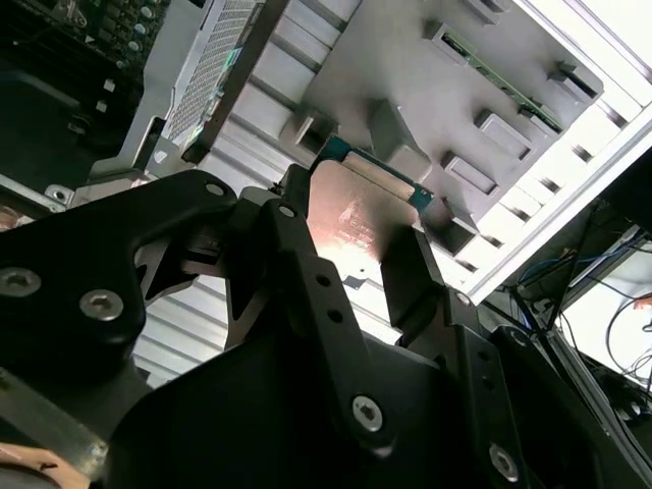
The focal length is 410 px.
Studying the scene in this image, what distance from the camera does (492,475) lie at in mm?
63

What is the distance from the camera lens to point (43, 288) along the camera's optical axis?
6.1 centimetres

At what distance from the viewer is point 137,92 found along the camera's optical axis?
347 millimetres

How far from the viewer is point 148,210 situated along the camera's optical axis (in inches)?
3.43

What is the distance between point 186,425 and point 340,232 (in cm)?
10.3

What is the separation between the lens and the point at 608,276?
4.241 ft

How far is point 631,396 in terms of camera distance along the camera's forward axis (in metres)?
1.660

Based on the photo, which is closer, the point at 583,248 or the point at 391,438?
the point at 391,438

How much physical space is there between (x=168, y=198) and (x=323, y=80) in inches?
11.62

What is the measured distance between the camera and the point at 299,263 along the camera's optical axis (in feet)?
0.284

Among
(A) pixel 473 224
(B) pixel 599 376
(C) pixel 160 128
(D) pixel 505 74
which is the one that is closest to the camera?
(C) pixel 160 128

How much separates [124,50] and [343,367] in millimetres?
361

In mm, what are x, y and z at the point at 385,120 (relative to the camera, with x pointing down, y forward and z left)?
(-99, 329, -50)

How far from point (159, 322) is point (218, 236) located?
0.461 meters

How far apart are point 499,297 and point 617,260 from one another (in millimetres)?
372

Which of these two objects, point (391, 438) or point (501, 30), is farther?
point (501, 30)

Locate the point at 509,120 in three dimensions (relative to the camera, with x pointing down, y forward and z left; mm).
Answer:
(-111, 367, -169)

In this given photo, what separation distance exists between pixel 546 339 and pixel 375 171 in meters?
1.208

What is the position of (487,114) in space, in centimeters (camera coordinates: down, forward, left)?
(-11.4, 35.7, -14.5)

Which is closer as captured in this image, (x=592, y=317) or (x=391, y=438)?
(x=391, y=438)

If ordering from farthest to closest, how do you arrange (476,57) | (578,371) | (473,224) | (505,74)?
(578,371) > (473,224) > (505,74) > (476,57)

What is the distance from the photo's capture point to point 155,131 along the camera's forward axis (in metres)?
0.232

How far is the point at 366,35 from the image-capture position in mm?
335
